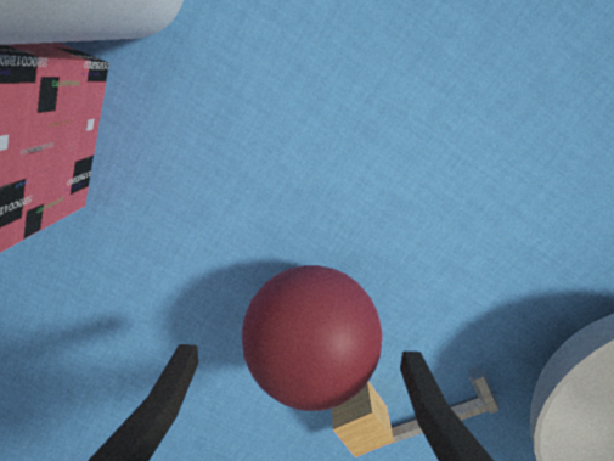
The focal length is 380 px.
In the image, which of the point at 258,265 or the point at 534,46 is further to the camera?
the point at 258,265

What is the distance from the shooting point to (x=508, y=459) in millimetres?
258

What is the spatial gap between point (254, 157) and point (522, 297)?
0.163 metres

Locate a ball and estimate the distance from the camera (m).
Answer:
(311, 337), 0.152 m

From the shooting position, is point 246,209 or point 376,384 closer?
point 246,209

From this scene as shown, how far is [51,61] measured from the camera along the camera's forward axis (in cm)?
13.6

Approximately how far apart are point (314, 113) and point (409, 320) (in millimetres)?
126

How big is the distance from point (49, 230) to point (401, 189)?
0.612 ft

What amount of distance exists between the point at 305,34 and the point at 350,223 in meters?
0.090

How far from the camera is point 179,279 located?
0.214 meters

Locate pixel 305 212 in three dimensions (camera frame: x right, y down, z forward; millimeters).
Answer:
(-1, -9, 197)

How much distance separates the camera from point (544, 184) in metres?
0.189

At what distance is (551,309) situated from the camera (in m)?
0.215

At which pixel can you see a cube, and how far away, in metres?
(362, 422), 0.215 metres

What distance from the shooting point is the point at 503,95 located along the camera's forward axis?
0.571 feet

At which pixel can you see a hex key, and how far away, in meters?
[461,408], 0.235 meters

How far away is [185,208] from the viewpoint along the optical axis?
0.198 meters

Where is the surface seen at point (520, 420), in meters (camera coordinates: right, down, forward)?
(0.136, 0.121, 0.245)

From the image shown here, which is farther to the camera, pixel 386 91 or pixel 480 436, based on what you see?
pixel 480 436

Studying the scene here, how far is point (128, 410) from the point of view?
0.824 feet
